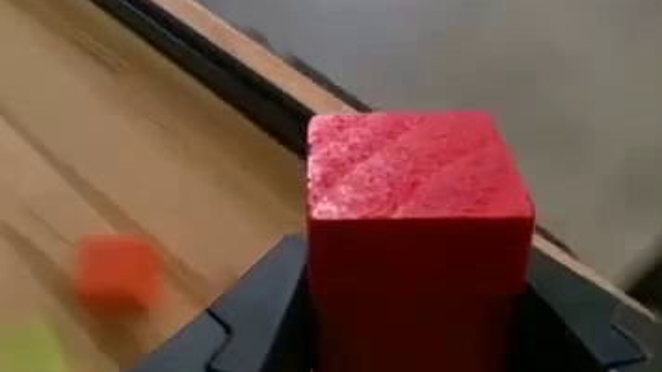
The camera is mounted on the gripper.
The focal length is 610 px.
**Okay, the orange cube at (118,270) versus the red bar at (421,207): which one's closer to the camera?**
The red bar

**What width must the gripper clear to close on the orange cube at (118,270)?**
3.9cm

